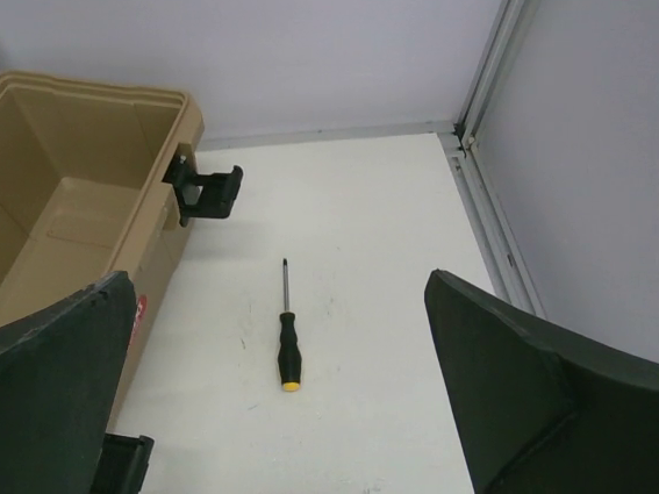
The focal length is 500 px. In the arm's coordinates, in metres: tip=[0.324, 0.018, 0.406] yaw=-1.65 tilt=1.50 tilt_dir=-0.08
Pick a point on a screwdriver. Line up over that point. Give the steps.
Screwdriver: pixel (289, 357)
Where the gripper would land: (292, 481)
Error right in the picture ≈ -0.002 m
Error up in the picture ≈ 0.111 m
Picture right, in the arm's axes = (cos(yaw), sin(yaw)) = (cos(-1.65), sin(-1.65)) = (-0.079, -0.997)
Picture up, in the arm's axes = (-sin(yaw), cos(yaw)) = (0.997, -0.079)
Move = error right · picture right + error up · picture up = -0.002 · (-0.079, -0.997) + 0.111 · (0.997, -0.079) = (0.111, -0.007) m
New position = tip + move = (0.324, 0.018) + (0.111, -0.007) = (0.435, 0.011) m
Length of the move = √(0.111² + (-0.007)²) = 0.111 m
Lined up to begin with (within 0.02 m)? 0.111 ≥ 0.02, so no
